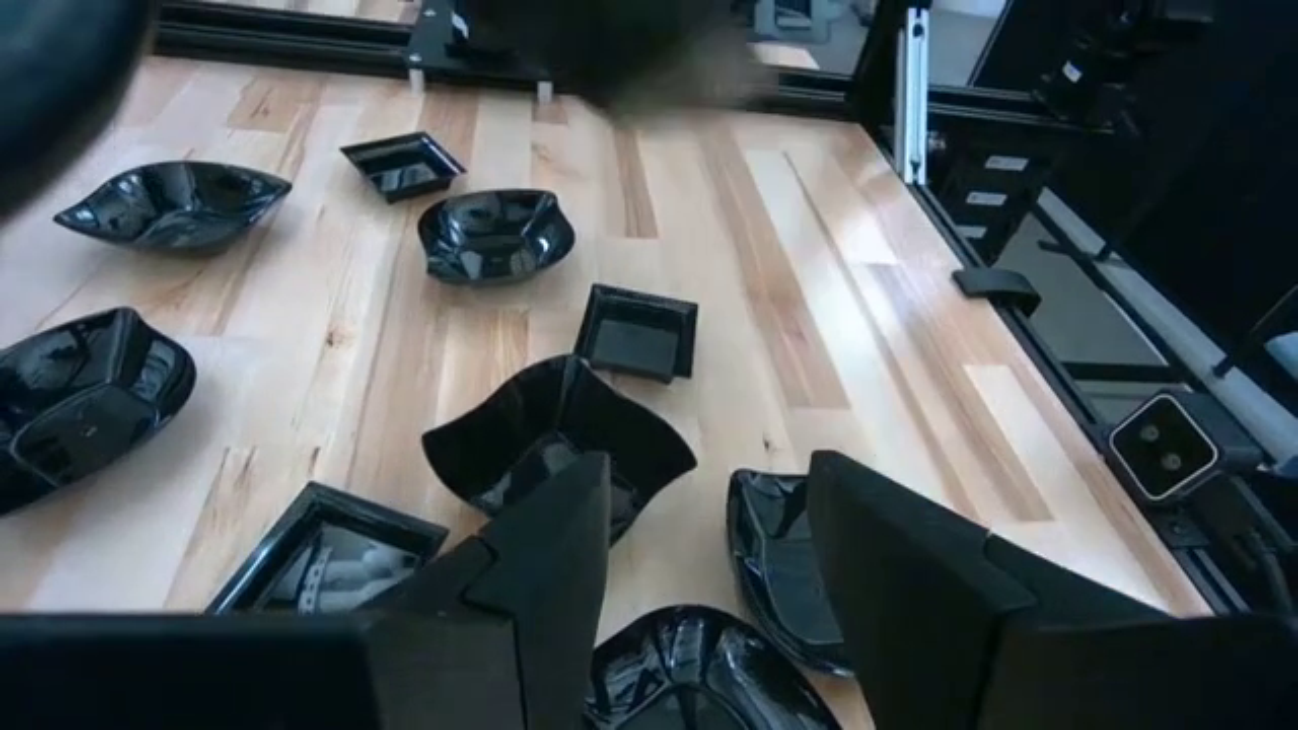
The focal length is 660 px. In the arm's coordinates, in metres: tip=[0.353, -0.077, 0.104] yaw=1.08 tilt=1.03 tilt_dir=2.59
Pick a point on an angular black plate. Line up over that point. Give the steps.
Angular black plate: pixel (96, 376)
Where the gripper would land: (642, 697)
Gap right in the picture ~ -0.233 m
Gap up in the picture ~ 0.115 m
Picture right, in the arm's axes = (cos(yaw), sin(yaw)) = (cos(1.08), sin(1.08)) = (0.471, 0.882)
Picture up, in the arm's axes = (-sin(yaw), cos(yaw)) = (-0.882, 0.471)
Move = gap right * picture right + gap up * picture up = -0.233 * (0.471, 0.882) + 0.115 * (-0.882, 0.471) = (-0.211, -0.151) m
Goal = tip + move = (0.353, -0.077) + (-0.211, -0.151) = (0.142, -0.228) m
Length of the move = sqrt((-0.211)**2 + (-0.151)**2) = 0.259 m
Already lined up (within 0.02 m)? 0.259 >= 0.02, so no
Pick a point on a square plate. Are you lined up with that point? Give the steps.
Square plate: pixel (408, 165)
Where the gripper would land: (642, 697)
Gap right in the picture ~ -0.162 m
Gap up in the picture ~ 0.334 m
Picture right, in the arm's axes = (cos(yaw), sin(yaw)) = (cos(1.08), sin(1.08)) = (0.471, 0.882)
Picture up, in the arm's axes = (-sin(yaw), cos(yaw)) = (-0.882, 0.471)
Move = gap right * picture right + gap up * picture up = -0.162 * (0.471, 0.882) + 0.334 * (-0.882, 0.471) = (-0.371, 0.014) m
Goal = tip + move = (0.353, -0.077) + (-0.371, 0.014) = (-0.018, -0.063) m
Length of the move = sqrt((-0.371)**2 + 0.014**2) = 0.371 m
Lined up (within 0.02 m)? 0.371 >= 0.02, so no
